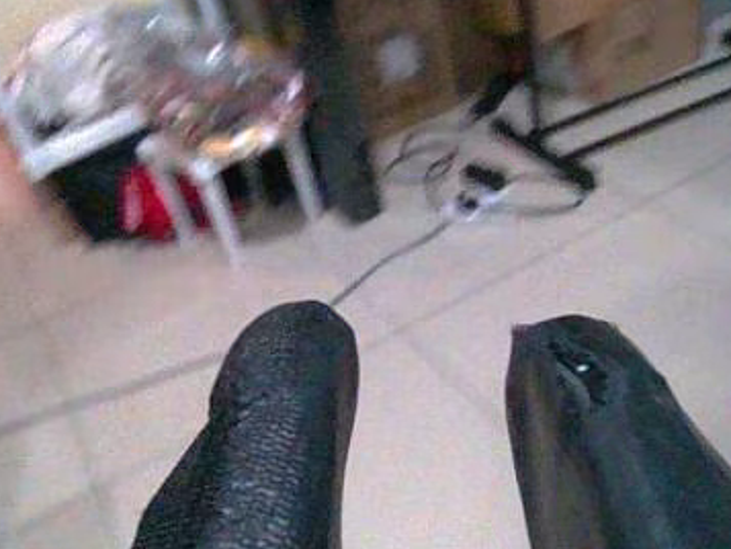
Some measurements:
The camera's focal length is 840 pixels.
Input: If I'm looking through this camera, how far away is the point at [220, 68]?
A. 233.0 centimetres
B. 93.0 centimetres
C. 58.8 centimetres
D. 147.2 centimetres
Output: D.
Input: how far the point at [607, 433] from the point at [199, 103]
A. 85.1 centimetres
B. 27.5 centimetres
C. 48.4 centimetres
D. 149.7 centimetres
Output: D.
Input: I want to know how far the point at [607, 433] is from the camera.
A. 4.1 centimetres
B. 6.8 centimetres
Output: B.
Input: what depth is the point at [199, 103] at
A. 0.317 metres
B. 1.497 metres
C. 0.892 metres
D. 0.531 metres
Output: B.
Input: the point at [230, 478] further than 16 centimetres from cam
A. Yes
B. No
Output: B.
